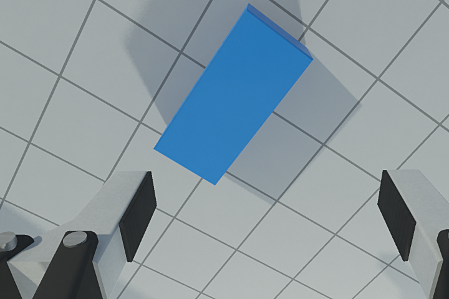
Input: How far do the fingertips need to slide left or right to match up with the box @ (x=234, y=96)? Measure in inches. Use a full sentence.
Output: The lateral move that lines the hand up with the box @ (x=234, y=96) is 0.6 inches to the left.
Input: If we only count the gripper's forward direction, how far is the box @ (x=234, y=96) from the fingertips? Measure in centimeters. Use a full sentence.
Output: The along-axis distance from the fingertips to the box @ (x=234, y=96) works out to 8.3 centimeters.
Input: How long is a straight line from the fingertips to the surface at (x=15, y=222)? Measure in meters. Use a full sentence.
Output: The distance from the fingertips to the surface at (x=15, y=222) is 0.228 meters.
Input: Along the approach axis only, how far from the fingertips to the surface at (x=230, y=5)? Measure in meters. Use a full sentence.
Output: To be level with the surface at (x=230, y=5), the gripper must still advance 0.116 meters.
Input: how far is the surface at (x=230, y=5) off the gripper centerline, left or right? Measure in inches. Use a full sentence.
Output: Seen from the wrist camera, the surface at (x=230, y=5) is offset from the fingertips by 0.7 inches to the left.
